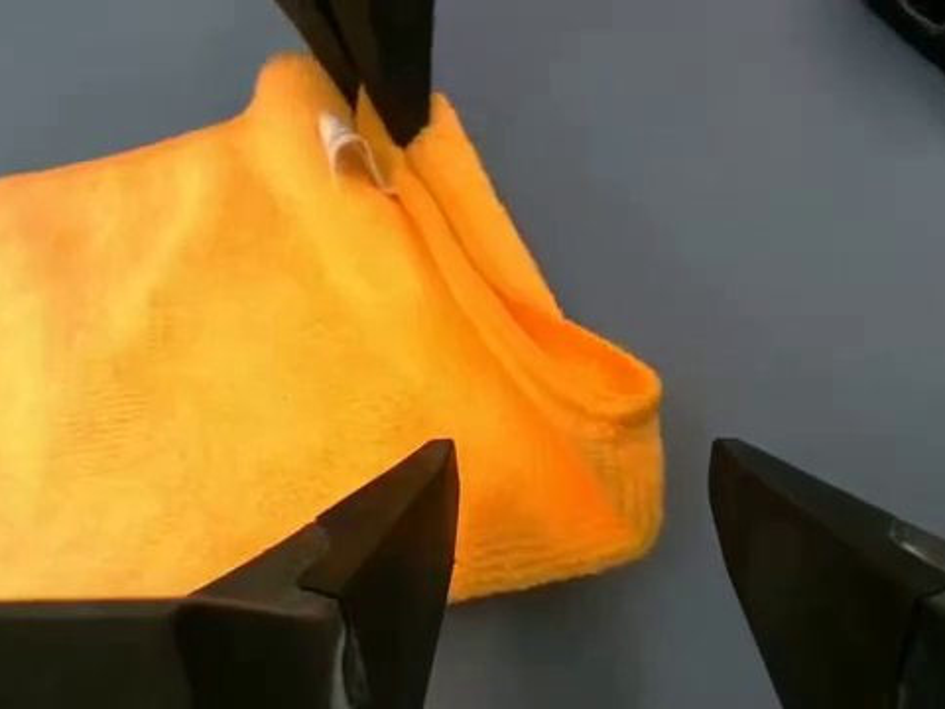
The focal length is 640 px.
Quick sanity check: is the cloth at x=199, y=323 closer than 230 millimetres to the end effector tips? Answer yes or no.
yes
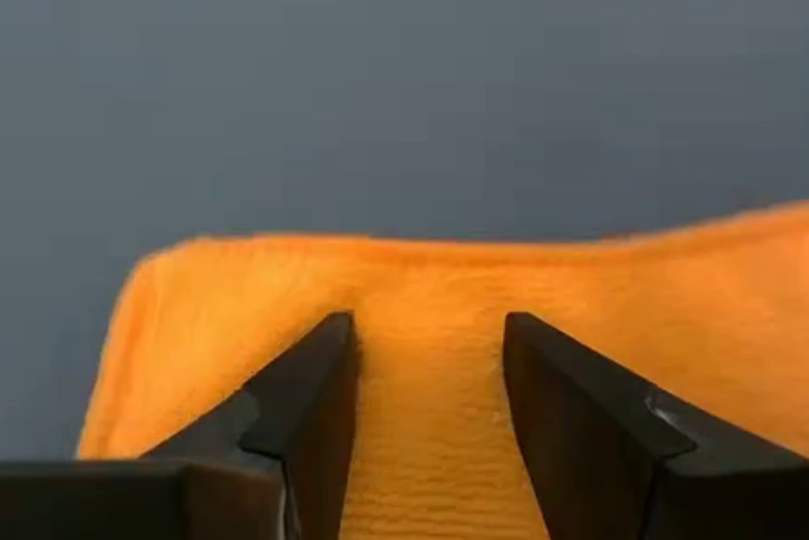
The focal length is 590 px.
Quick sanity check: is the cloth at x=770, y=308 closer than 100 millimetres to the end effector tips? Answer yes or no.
yes
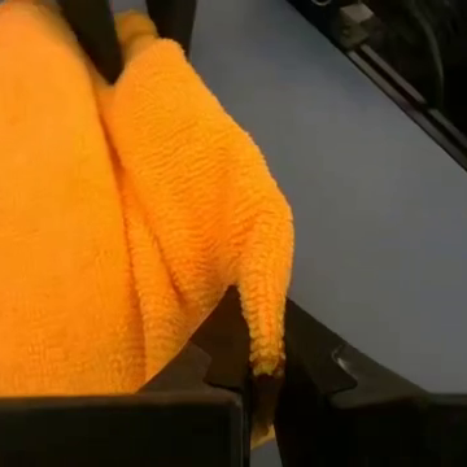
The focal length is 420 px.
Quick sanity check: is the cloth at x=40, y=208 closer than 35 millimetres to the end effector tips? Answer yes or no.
no
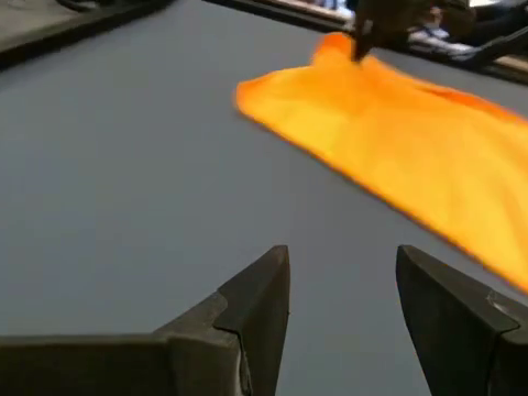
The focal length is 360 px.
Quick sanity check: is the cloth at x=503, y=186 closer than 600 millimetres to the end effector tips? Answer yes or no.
yes
